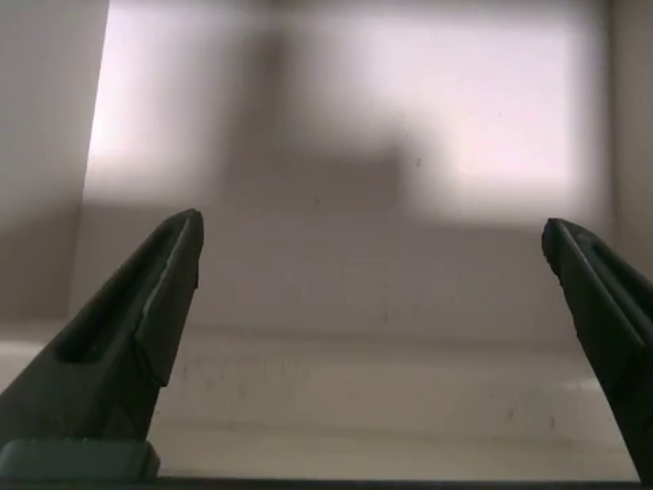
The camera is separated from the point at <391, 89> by 260 mm.
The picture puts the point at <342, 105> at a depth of 261 mm.
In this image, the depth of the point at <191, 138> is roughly 266 mm.
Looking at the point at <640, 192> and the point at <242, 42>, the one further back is the point at <242, 42>.
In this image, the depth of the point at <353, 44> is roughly 263 mm.
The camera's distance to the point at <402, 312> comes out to 257 mm.
